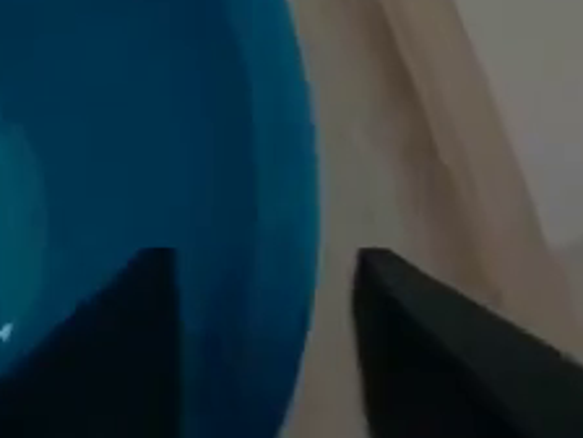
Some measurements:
Question: In this picture, how far from the camera is the spot at (300,194)? Answer in a sentence.
Answer: I'd estimate 10.1 centimetres.

Question: distance from camera to the spot at (383,337)? Answer in a sentence.
Answer: It's 9.1 centimetres away.

Question: Say whether the spot at (347,58) is located less than 9 centimetres from the camera that shot this.
Answer: nope

Question: For my depth test, please say which of the spot at (274,69) and the spot at (482,353) is the farther object. Answer in a sentence.
Answer: It's the spot at (274,69).

Question: Checking: how far is the spot at (550,306) from my camera right now? Tell me briefly.
Answer: About 16.3 centimetres from the camera.

Question: What's the spatial distance between the spot at (300,194) and the spot at (383,337)? Answer in a sentence.
Answer: I get 2.0 centimetres.

Question: Depth to the spot at (386,264), please. Tell me briefly.
Answer: Maybe 10.2 centimetres.

Question: Estimate the distance that separates the spot at (482,353) and the spot at (550,306). Tell me briefly.
Answer: approx 8.9 centimetres

